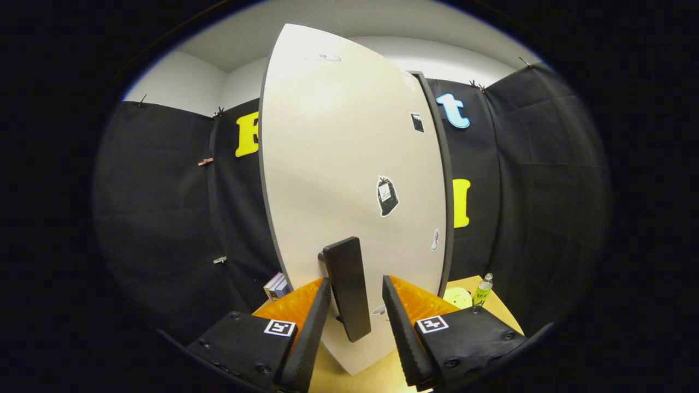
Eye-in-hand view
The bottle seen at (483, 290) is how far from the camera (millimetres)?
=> 475 mm.
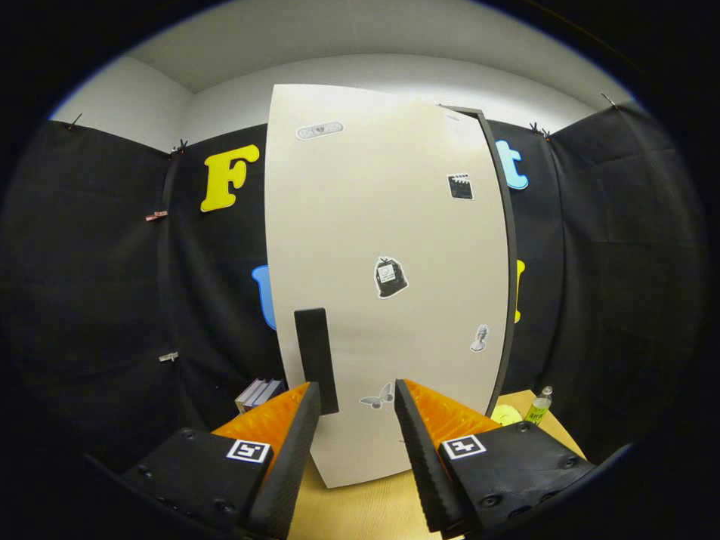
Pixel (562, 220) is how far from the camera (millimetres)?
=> 816 mm.
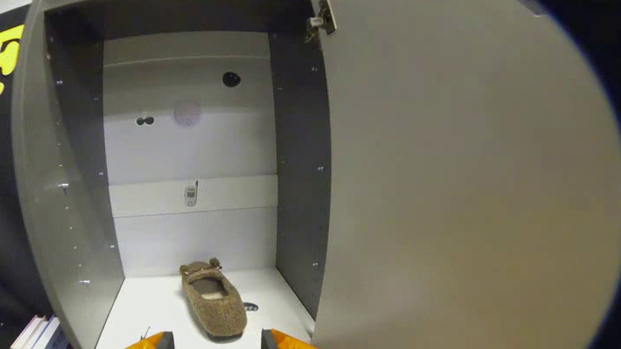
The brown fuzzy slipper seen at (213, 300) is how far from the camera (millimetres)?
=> 334 mm.
